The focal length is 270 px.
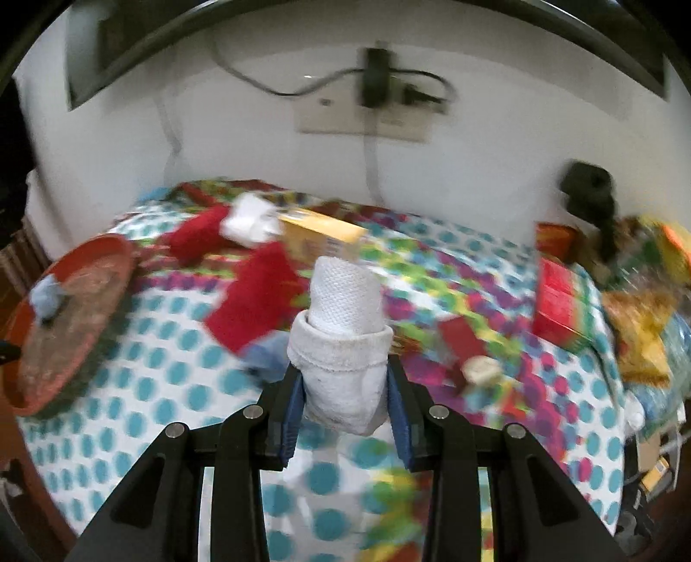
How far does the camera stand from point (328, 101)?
269 mm

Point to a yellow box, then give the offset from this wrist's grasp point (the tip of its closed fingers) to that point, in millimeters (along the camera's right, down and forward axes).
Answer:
[321,235], offset (-24, -91, 120)

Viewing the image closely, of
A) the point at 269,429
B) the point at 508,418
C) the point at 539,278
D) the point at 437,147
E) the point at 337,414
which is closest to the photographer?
the point at 269,429

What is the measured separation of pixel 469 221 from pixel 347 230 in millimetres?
199

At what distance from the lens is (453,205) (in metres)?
0.330

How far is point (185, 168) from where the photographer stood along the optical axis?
15.28 inches

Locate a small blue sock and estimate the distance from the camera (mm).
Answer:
[265, 356], 157 mm

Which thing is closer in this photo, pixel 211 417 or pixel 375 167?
pixel 211 417

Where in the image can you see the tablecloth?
[129,410]

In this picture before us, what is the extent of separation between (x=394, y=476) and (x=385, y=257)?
225mm

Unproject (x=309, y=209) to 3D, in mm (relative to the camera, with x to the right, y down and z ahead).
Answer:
(-52, -121, 369)

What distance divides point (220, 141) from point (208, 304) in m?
0.278

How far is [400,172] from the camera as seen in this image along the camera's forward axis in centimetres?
32.1

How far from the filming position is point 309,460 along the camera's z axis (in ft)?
0.497

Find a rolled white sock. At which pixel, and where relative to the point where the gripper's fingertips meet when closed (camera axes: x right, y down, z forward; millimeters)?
(343,346), offset (-2, -18, -35)

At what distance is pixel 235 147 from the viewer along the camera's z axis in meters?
0.347

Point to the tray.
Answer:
(112,255)

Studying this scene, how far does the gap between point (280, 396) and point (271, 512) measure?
0.379 feet

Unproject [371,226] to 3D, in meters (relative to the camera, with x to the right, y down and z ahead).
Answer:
(0.033, -0.083, 0.324)

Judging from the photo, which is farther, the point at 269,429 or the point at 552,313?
the point at 552,313

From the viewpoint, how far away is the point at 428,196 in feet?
1.089

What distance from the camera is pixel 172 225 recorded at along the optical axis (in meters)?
0.352
